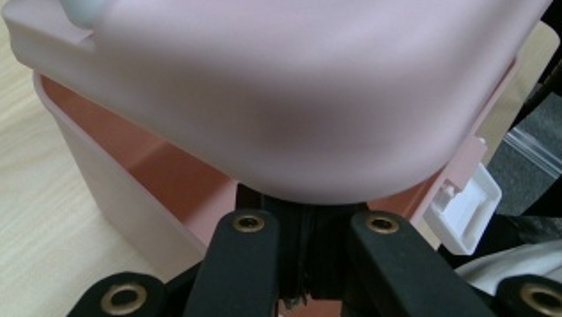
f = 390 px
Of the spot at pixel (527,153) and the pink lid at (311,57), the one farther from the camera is the spot at pixel (527,153).
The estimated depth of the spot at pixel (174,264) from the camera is 18.0 centimetres.
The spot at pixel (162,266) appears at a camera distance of 21.3 centimetres.
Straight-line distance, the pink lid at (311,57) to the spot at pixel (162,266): 18.2 centimetres.
